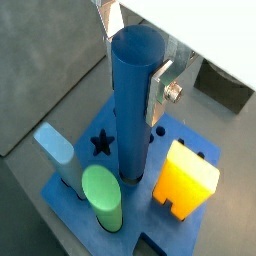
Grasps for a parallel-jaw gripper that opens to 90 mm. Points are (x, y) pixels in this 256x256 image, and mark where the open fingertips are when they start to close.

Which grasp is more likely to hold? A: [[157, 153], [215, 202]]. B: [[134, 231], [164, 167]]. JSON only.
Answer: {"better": "A", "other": "finger_hits_object"}

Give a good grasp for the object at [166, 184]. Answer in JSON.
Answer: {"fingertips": [[156, 149], [217, 207]]}

